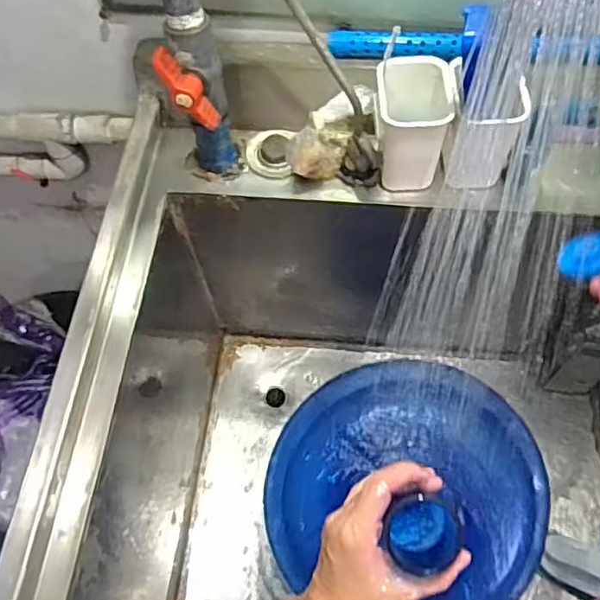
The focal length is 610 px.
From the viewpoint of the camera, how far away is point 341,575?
41.9 centimetres

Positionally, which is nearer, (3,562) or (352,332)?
(3,562)

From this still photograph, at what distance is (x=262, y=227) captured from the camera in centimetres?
125.5

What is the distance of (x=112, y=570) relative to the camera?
888 millimetres

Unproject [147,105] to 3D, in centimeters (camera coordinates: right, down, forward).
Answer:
(-18.2, -23.2, 73.4)

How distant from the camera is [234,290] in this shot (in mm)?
1072

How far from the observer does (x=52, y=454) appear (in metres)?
0.535

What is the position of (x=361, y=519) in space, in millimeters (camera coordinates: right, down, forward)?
(44, 155, 422)

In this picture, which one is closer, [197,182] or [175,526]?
[197,182]

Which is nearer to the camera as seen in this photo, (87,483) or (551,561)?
(87,483)

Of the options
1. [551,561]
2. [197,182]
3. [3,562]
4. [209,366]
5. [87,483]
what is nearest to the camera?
[3,562]

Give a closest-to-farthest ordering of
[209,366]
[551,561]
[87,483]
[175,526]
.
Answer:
1. [87,483]
2. [551,561]
3. [175,526]
4. [209,366]

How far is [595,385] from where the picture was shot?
0.964 metres

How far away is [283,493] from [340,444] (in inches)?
2.97

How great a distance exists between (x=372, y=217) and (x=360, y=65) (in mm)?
327

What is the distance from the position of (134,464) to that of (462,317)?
585mm

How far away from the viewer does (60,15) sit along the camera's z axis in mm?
732

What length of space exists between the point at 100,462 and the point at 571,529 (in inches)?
27.48

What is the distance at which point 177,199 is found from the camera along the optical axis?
72.3 centimetres

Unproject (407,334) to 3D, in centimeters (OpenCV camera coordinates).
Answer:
(18.5, 6.0, 103.1)

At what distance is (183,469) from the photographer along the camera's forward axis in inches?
37.28

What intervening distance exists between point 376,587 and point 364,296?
0.644 meters

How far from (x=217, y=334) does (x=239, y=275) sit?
143 millimetres
